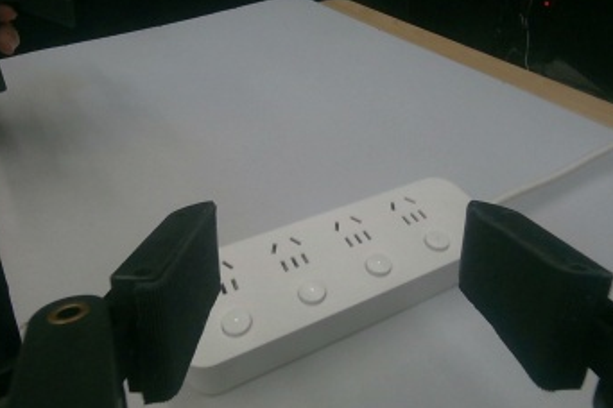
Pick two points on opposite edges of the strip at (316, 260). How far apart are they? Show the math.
Actual size ≈ 7.0 cm
Edges: (299, 222), (349, 331)
Size in the image = √((349 - 299)² + (331 - 222)²) = 120 px
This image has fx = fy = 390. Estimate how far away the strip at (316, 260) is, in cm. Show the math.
Distance from the camera = focal length × actual size / size in the image = 390 × 7.0 / 120 = 22.8 cm
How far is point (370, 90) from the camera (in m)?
0.426
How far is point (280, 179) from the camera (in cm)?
32.0
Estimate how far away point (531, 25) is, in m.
1.643
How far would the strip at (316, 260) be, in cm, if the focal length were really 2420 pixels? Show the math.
Distance from the camera = focal length × actual size / size in the image = 2420 × 7.0 / 120 = 141.2 cm
